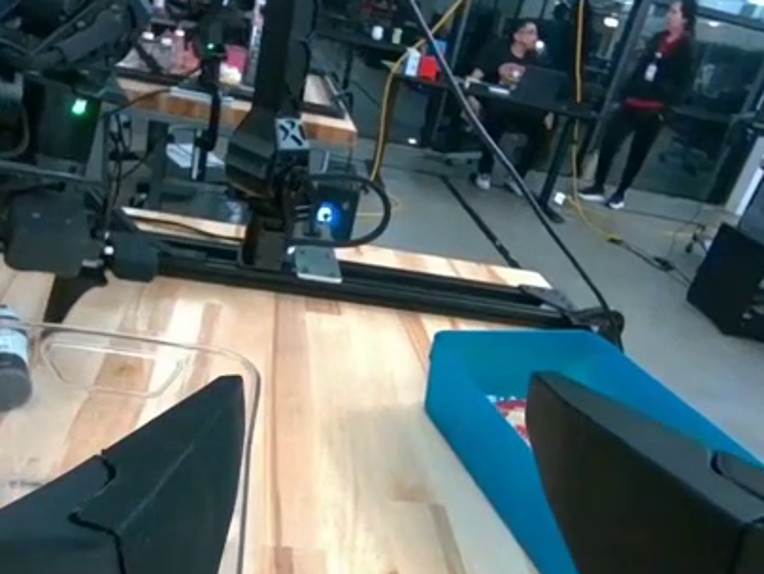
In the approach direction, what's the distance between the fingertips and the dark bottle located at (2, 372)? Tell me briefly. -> Close to 27.3 centimeters.
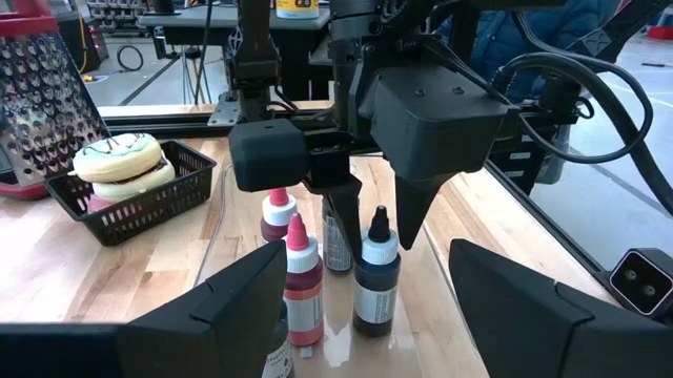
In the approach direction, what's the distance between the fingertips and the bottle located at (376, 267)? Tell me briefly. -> Close to 11.1 centimeters.
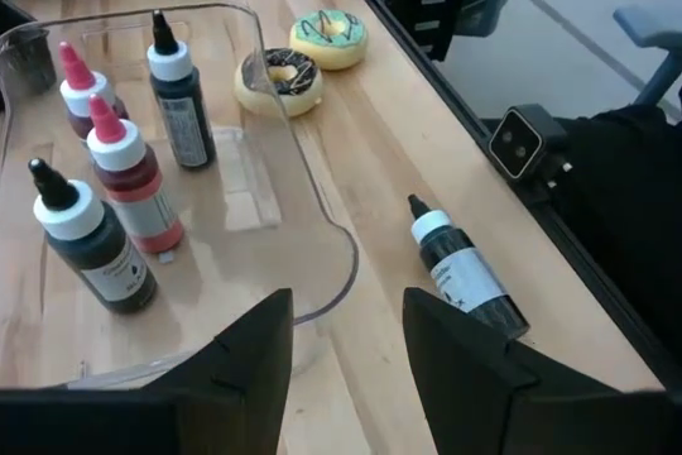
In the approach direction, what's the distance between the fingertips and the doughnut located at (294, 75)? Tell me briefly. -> Close to 31.1 centimeters.
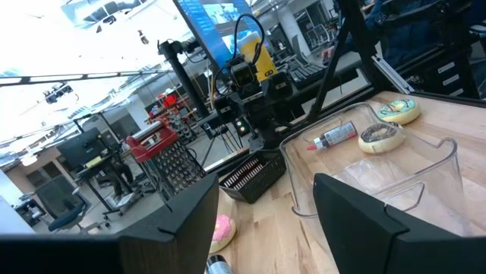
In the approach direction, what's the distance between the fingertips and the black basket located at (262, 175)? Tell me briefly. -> Close to 39.4 centimeters.
